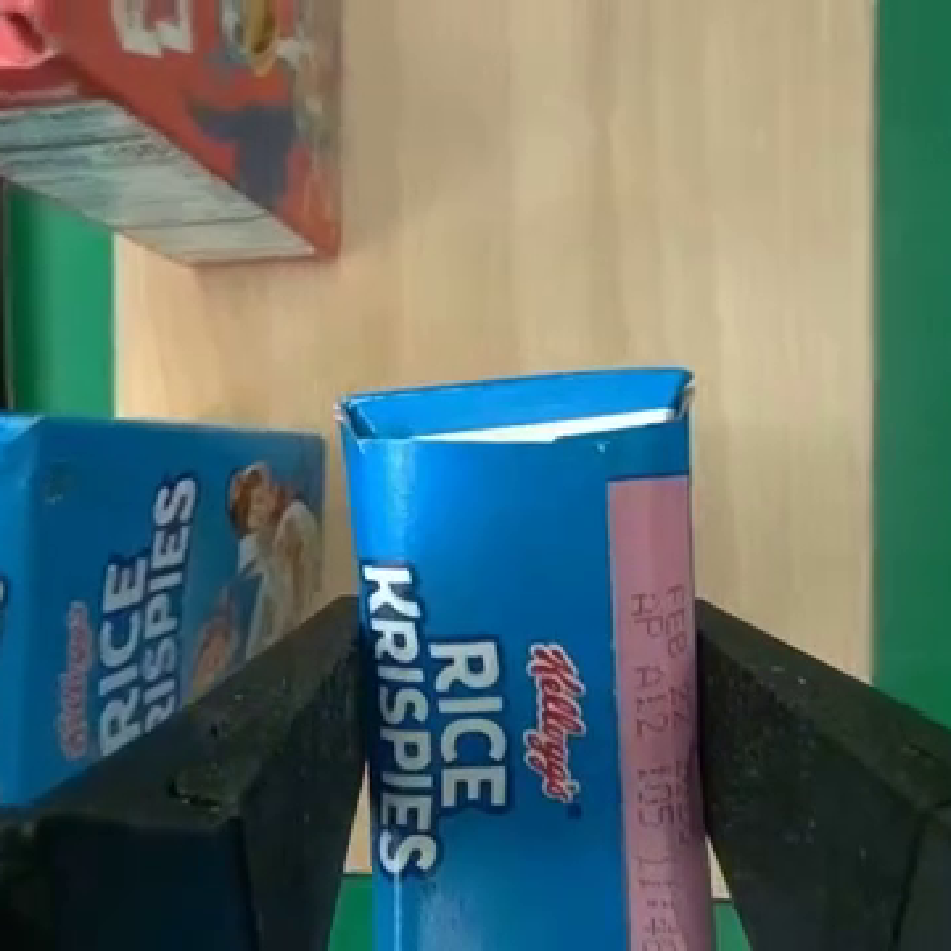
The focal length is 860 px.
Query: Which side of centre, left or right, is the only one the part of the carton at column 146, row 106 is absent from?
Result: Right.
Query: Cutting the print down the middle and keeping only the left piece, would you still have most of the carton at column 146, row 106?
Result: Yes.
